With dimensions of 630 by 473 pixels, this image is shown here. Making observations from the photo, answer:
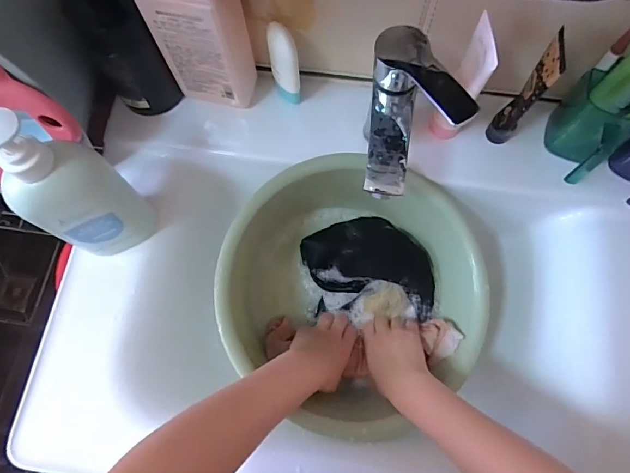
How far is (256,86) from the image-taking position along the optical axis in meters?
0.547

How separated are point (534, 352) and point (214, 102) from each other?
20.04 inches

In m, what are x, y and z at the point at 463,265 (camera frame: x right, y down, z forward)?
(0.183, 0.035, 0.523)

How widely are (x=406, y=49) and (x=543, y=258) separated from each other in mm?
329

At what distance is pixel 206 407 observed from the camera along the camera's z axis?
1.107 ft

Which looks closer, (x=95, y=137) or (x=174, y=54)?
(x=174, y=54)

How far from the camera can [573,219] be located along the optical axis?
520 millimetres

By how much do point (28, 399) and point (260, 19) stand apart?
0.491 metres

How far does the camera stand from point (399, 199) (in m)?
0.575

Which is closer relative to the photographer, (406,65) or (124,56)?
(406,65)

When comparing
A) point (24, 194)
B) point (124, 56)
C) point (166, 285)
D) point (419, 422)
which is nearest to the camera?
point (24, 194)

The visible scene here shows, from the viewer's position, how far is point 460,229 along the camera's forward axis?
0.520 metres

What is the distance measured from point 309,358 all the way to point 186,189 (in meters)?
0.262

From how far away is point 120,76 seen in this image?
487mm

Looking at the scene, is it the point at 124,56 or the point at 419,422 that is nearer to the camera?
the point at 419,422

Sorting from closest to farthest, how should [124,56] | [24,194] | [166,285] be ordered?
1. [24,194]
2. [124,56]
3. [166,285]

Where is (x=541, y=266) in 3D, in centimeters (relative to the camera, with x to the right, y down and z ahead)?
(29.0, 3.8, 54.3)

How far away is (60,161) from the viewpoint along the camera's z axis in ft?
1.226

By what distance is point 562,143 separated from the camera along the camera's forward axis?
1.606 ft

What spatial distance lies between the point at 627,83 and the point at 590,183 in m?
0.123

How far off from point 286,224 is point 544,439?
400 mm

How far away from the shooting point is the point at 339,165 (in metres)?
0.489

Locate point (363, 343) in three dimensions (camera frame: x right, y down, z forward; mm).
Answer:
(62, 137, 545)
